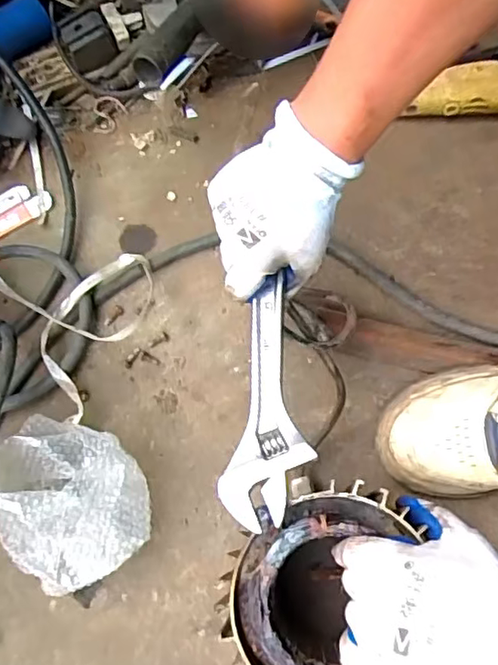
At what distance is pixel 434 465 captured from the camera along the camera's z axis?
467 mm

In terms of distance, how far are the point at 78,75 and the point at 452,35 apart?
1.349 ft

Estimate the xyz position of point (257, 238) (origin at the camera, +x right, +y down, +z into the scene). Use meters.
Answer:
(0.006, -0.061, 0.383)

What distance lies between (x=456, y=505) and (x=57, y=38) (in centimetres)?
59.8

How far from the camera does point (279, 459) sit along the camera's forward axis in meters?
0.368

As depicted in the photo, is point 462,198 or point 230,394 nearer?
point 230,394

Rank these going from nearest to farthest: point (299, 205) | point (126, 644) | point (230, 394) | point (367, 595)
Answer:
point (367, 595), point (299, 205), point (126, 644), point (230, 394)

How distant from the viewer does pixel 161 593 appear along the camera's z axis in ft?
1.592

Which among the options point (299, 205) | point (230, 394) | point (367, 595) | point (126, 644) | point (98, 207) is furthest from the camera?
point (98, 207)

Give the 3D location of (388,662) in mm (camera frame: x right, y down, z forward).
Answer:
(78, 184, 312)

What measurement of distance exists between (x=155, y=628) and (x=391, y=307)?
0.364m

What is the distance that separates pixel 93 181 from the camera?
0.609m

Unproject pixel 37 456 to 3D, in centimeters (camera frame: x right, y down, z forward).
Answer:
(-18.1, 10.6, 48.6)

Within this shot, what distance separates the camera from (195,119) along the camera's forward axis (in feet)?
2.064

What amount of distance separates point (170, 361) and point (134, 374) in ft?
0.117

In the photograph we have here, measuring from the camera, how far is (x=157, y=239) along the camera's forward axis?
0.593m

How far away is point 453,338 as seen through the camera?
0.550 meters

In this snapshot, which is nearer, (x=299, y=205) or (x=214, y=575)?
(x=299, y=205)

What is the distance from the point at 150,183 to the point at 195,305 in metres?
0.142

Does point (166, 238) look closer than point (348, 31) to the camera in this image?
No

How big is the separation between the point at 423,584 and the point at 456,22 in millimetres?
310

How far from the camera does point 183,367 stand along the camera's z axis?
552mm

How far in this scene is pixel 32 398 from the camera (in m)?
0.526
